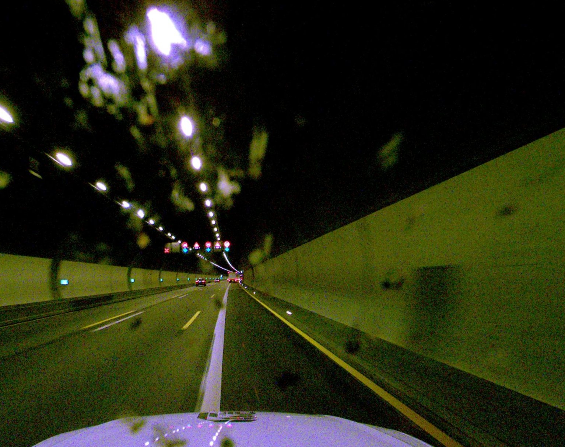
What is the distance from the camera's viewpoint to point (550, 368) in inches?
170

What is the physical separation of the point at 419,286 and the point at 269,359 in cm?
324

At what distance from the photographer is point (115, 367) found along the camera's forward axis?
5.36 m

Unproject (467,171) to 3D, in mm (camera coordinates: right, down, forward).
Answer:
(2658, -708, 6007)

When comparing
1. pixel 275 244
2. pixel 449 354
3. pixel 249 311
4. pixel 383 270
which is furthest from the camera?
pixel 275 244

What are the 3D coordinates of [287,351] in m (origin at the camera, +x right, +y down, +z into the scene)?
(0.08, 2.59, 7.22)

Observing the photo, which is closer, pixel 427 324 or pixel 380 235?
pixel 427 324

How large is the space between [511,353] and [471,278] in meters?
1.33

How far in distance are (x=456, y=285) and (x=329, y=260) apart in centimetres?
735

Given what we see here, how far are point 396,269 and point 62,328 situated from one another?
9455 mm

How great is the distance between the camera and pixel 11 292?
18.6 metres

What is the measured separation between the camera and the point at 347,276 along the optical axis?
456 inches

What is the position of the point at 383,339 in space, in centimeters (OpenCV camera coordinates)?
(217, 255, 809)

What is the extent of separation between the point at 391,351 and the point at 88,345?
20.7ft

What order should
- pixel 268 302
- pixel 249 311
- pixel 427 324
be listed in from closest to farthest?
pixel 427 324 < pixel 249 311 < pixel 268 302

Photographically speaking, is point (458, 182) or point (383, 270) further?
point (383, 270)

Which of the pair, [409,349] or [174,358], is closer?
[174,358]

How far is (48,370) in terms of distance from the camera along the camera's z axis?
5022 mm

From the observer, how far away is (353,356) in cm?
658

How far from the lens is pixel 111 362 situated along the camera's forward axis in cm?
569

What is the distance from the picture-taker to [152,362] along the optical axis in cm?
582

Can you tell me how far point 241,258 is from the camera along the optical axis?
6651 centimetres

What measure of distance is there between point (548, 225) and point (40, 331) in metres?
11.4
